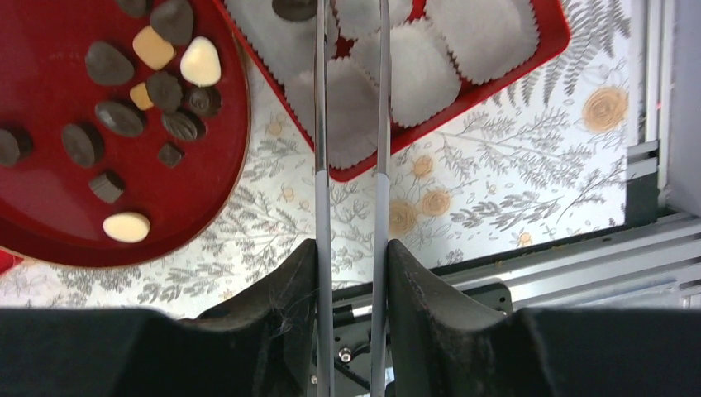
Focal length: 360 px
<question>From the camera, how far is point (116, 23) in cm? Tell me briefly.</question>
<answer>Maybe 28.2 centimetres.</answer>
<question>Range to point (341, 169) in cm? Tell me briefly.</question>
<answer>31.4 centimetres or so.</answer>
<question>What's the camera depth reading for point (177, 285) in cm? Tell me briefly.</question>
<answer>Maybe 36.7 centimetres.</answer>
